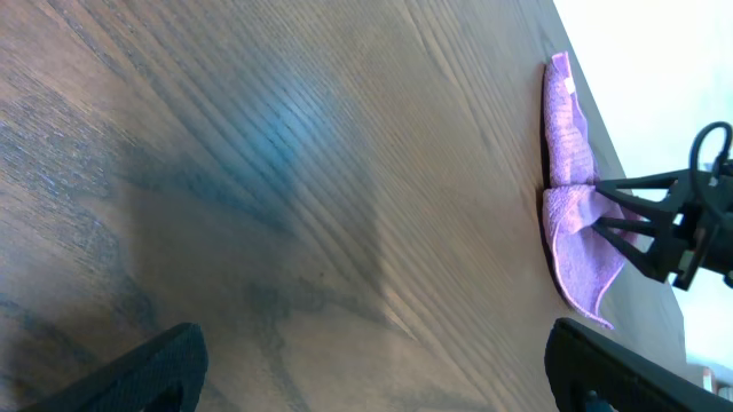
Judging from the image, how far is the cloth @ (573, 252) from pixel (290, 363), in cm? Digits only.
36
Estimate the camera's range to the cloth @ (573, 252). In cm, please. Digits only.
41
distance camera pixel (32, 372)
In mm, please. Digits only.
111
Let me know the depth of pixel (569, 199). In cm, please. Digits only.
38
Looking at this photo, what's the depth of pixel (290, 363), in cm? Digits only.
17
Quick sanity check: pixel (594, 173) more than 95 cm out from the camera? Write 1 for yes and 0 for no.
0
